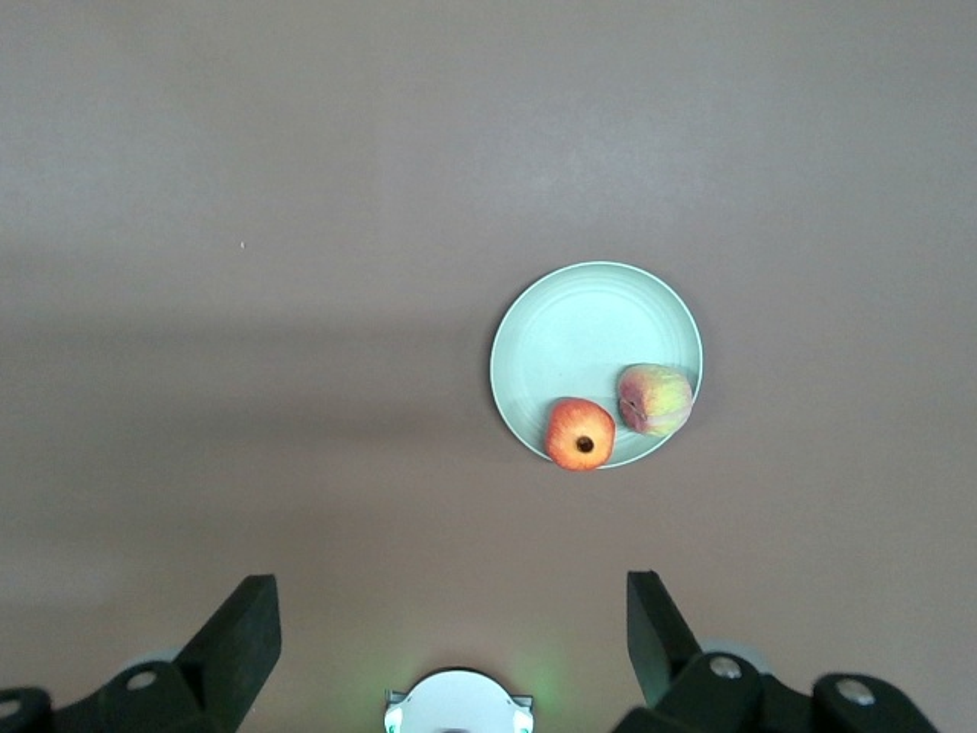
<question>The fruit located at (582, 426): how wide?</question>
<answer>about 6.6 centimetres</answer>
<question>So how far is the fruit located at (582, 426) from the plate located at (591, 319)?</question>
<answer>about 11.8 centimetres</answer>
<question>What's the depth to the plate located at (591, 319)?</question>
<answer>about 63.3 centimetres</answer>
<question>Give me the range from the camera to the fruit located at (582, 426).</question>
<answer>about 59.5 centimetres</answer>
